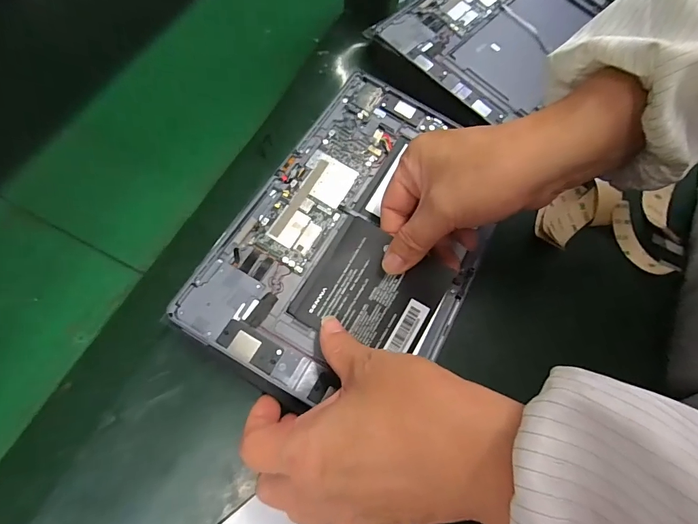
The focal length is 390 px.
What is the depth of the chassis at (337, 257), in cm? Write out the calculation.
Opposite edges: (454, 124), (258, 388)
Real size ~ 23.6 cm
Size in the image = sqrt((454 - 258)**2 + (388 - 124)**2) = 329 px
Depth = focal length * real size / size in the image = 390 * 23.6 / 329 = 28.0 cm
